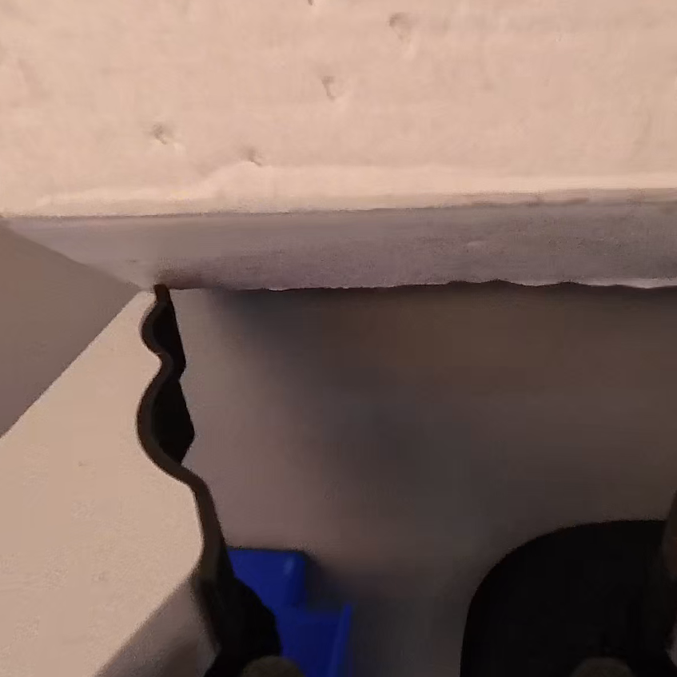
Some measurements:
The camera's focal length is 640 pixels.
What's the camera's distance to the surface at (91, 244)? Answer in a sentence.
The surface at (91, 244) has a depth from the camera of 4.5 inches.

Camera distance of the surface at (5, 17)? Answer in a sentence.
In camera coordinates, the surface at (5, 17) has a depth of 3.7 inches.

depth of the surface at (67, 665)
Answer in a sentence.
From the viewpoint of this photo, the surface at (67, 665) is 2.7 inches away.

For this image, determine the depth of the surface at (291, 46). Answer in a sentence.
From the viewpoint of this photo, the surface at (291, 46) is 3.4 inches away.

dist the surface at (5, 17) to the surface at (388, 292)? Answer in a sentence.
The actual distance between the surface at (5, 17) and the surface at (388, 292) is close to 3.7 inches.

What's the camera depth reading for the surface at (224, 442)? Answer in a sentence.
The surface at (224, 442) is at a depth of 7.6 inches.

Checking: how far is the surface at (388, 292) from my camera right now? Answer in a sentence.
The distance between the lens and the surface at (388, 292) is 6.4 inches.

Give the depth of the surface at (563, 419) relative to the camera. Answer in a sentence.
In this image, the depth of the surface at (563, 419) is roughly 6.7 inches.

